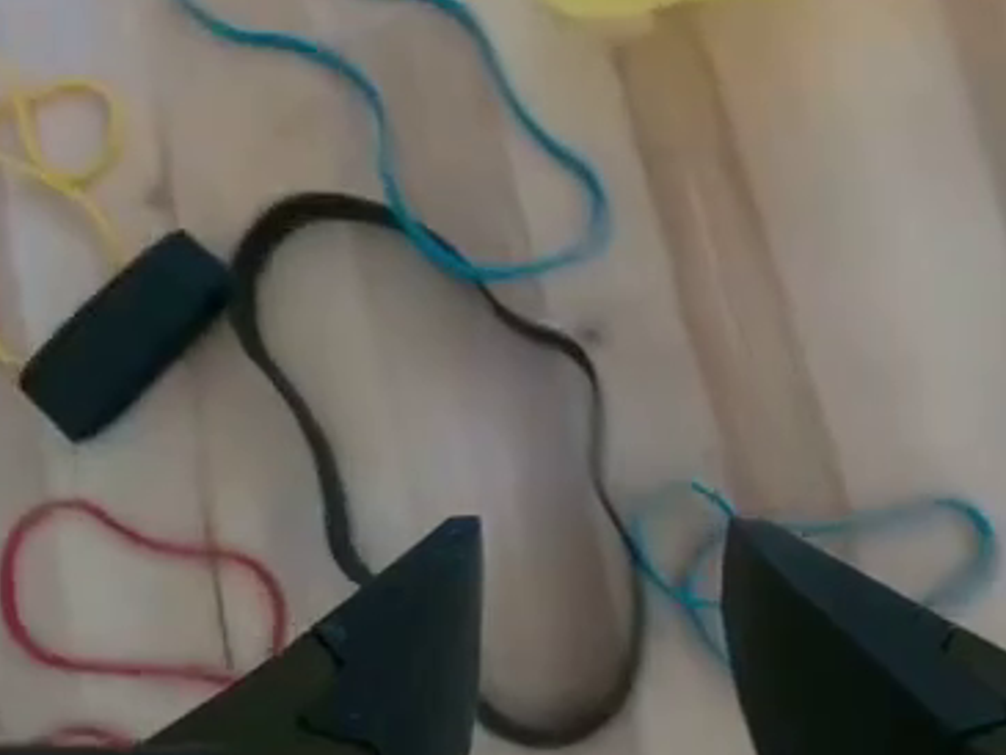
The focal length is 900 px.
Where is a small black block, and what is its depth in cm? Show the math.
Location: (130, 332)
Edges: (46, 416), (208, 254)
Span in the image = √((208 - 46)² + (416 - 254)²) = 229 px
True span ≈ 5.4 cm
Depth = focal length × true span / span in the image = 900 × 5.4 / 229 = 21.2 cm
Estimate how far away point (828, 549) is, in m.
0.209
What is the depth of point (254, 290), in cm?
22.8
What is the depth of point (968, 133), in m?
0.216
